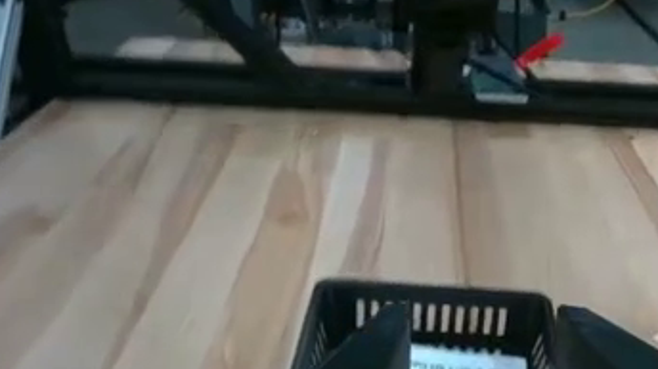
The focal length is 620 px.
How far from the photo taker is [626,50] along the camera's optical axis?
298.5 cm

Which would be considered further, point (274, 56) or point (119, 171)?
point (274, 56)

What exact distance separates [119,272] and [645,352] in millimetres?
366

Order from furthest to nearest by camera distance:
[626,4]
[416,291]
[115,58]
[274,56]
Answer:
1. [626,4]
2. [115,58]
3. [274,56]
4. [416,291]

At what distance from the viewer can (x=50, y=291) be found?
0.39 metres

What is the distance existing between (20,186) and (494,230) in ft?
1.13

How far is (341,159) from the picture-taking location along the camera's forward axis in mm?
522

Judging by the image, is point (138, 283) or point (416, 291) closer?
point (416, 291)

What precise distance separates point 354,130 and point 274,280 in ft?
0.71

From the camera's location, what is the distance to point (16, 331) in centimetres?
36.0

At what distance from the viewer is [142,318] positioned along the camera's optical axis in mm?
364

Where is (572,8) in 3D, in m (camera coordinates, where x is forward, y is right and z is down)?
(3.523, 1.421, -1.031)

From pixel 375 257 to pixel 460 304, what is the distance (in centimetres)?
11.9

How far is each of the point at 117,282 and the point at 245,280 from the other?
7.4 centimetres

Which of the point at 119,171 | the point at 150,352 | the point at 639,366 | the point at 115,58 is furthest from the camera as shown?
the point at 115,58

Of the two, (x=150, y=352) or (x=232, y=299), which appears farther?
(x=232, y=299)

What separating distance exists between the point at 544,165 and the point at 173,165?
0.30m

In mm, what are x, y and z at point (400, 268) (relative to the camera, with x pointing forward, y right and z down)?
(394, 46, 54)

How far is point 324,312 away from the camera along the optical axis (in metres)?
0.29

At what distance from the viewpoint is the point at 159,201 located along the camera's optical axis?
47.1cm

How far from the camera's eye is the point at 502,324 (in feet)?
0.96

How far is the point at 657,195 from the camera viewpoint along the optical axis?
18.01 inches

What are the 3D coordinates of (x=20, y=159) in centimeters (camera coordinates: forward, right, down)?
(52.9, -23.5, -1.8)
